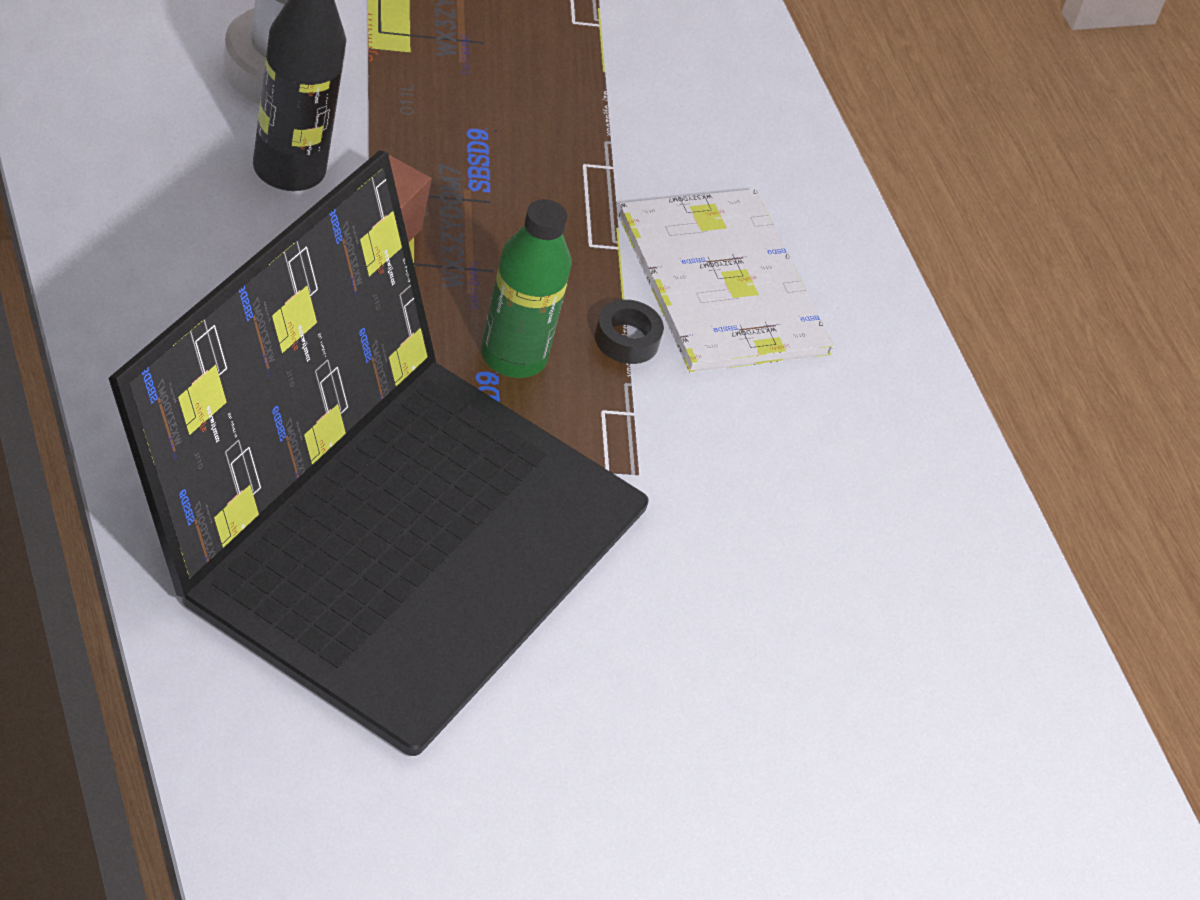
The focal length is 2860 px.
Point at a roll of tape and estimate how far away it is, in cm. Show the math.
Pixel: (624, 344)
Edge pixels: (597, 323), (660, 339)
Apparent span = sqrt((660 - 597)^2 + (339 - 323)^2) = 65 px
Real span ≈ 5.1 cm
Distance from the camera = focal length * real span / apparent span = 2860 * 5.1 / 65 = 224.4 cm
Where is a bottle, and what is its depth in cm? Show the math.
Pixel: (528, 293)
Edge pixels: (496, 280), (563, 296)
Apparent span = sqrt((563 - 496)^2 + (296 - 280)^2) = 69 px
Real span ≈ 5.2 cm
Distance from the camera = focal length * real span / apparent span = 2860 * 5.2 / 69 = 215.5 cm
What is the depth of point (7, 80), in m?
2.33
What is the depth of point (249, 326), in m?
1.99
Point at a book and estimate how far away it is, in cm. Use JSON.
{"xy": [724, 280], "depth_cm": 230.9}
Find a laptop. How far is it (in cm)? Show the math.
Pixel: (356, 476)
Edge pixels: (212, 290), (514, 651)
Apparent span = sqrt((514 - 212)^2 + (651 - 290)^2) = 471 px
Real span ≈ 33.1 cm
Distance from the camera = focal length * real span / apparent span = 2860 * 33.1 / 471 = 201.0 cm
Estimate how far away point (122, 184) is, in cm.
227.2
